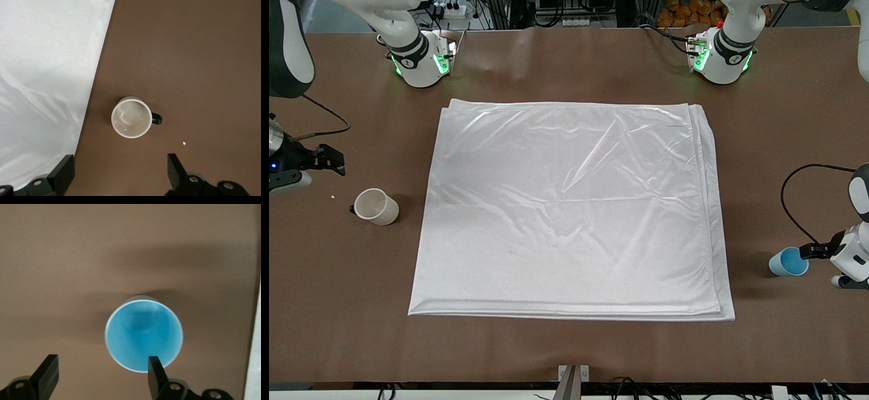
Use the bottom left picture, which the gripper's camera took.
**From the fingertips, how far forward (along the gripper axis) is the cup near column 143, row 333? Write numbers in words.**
One hundred eighteen millimetres.

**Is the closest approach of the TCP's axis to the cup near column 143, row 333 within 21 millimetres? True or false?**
False.

